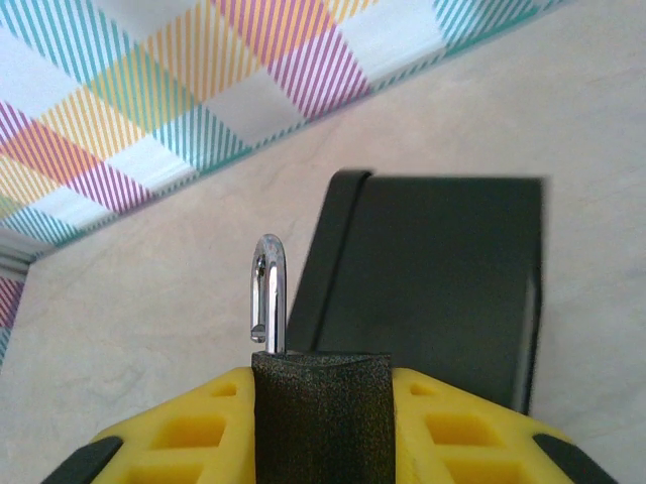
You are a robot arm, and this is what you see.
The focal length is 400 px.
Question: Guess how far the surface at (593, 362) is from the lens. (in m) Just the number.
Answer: 0.251

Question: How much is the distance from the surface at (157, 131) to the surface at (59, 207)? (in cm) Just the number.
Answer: 24.5

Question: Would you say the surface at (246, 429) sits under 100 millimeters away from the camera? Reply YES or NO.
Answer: YES.

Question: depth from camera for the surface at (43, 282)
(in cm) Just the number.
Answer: 63.8

